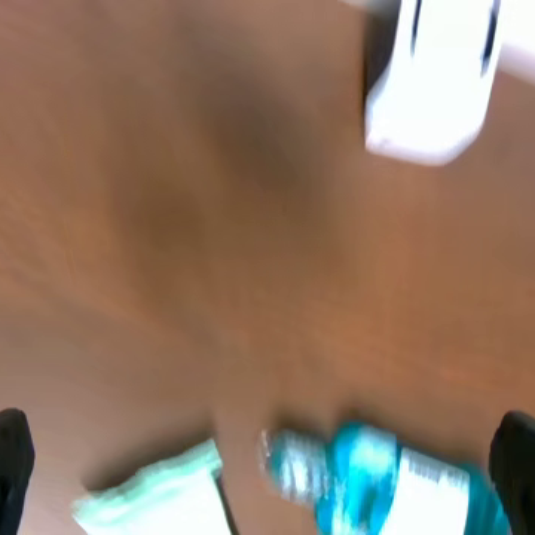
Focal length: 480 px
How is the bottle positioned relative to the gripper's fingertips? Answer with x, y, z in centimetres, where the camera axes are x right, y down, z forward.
(9.6, 10.9, 23.5)

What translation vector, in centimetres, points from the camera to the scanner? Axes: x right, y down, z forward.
(13.6, -15.0, 37.3)

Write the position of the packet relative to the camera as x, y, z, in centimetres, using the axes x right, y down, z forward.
(-6.3, 14.2, 30.7)

